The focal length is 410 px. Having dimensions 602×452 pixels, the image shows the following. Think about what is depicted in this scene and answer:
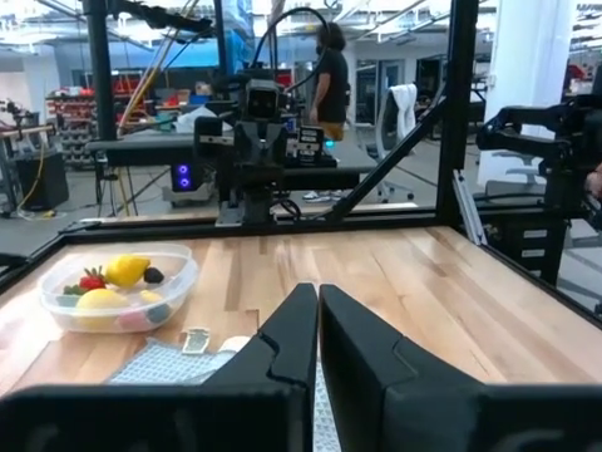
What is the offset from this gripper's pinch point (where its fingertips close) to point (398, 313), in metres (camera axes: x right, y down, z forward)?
(0.111, 0.084, 0.380)

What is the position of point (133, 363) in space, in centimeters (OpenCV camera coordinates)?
(-16.5, 13.5, 38.8)

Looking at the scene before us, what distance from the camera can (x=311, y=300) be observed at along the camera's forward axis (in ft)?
0.305

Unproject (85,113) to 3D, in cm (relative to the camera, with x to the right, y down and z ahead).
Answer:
(-227.8, -118.8, 416.7)

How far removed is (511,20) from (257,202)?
10.472 ft

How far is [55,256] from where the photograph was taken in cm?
68.3

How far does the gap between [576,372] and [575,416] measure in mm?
437

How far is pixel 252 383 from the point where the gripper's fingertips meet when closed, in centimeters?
5.4

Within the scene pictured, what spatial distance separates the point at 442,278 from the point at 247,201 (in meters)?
0.371

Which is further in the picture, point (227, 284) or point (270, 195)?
point (270, 195)

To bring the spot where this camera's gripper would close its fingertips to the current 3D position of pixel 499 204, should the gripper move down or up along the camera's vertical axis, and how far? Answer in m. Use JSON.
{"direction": "up", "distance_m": 0.069}

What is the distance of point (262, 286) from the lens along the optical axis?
22.11 inches

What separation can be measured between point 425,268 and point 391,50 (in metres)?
4.322

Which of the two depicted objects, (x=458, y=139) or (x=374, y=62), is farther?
(x=374, y=62)

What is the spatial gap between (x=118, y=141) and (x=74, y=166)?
4045mm

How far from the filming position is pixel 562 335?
0.440m

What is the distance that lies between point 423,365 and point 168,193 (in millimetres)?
3602

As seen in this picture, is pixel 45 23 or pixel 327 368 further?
pixel 45 23

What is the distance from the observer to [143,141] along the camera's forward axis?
102.3cm

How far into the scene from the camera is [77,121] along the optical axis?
4157mm

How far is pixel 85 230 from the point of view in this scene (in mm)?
777

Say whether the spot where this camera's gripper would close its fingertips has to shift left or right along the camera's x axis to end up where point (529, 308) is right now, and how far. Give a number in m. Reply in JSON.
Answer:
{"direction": "right", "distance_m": 0.268}

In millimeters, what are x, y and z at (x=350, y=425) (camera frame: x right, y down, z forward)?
(9, 36, 74)

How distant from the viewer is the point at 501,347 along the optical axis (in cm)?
42.3

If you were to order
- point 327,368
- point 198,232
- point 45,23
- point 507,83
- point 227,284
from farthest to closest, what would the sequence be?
point 45,23 → point 507,83 → point 198,232 → point 227,284 → point 327,368

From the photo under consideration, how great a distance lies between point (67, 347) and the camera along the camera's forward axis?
423mm

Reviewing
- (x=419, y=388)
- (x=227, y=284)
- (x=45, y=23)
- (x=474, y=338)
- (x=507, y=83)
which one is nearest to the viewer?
(x=419, y=388)
